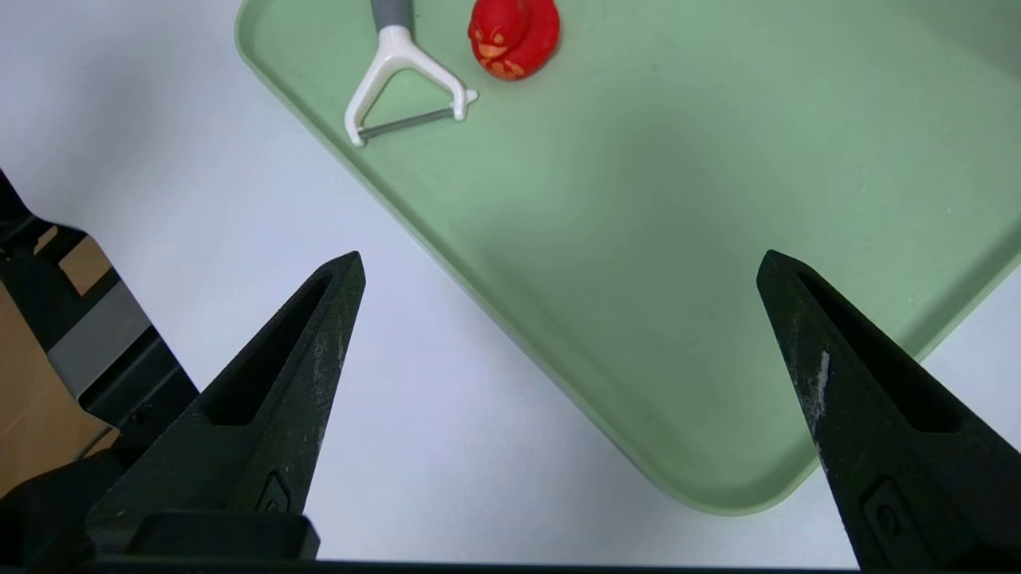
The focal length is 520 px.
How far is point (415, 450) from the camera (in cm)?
24.2
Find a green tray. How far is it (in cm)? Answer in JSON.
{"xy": [728, 130], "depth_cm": 23.8}
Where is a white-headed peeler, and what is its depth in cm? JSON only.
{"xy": [399, 54], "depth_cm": 27.0}
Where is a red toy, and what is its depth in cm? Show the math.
Pixel: (515, 25)
Opposite edges: (471, 40), (557, 40)
Size in pixels = 557 − 471 = 86 px
Physical size ≈ 4.2 cm
Depth = focal length × physical size ÷ size in pixels = 520 × 4.2 ÷ 86 = 25.4 cm
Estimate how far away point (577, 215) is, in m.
0.246
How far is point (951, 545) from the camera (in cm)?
6.2
